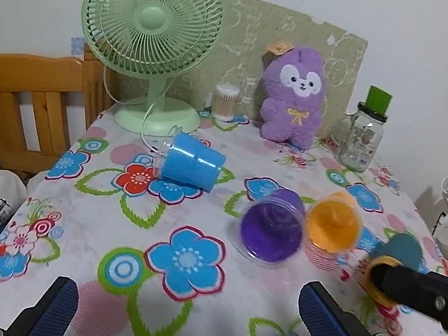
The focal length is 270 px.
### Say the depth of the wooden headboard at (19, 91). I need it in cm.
Maybe 58.0 cm.

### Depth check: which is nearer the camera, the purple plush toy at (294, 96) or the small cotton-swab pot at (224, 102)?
Pretty sure it's the purple plush toy.

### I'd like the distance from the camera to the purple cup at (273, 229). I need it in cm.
About 28.4 cm.

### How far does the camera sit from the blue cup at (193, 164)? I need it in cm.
33.4 cm.

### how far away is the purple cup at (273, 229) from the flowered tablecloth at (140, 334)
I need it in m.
I'd say 0.176 m.

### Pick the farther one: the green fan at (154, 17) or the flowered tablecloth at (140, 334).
That's the green fan.

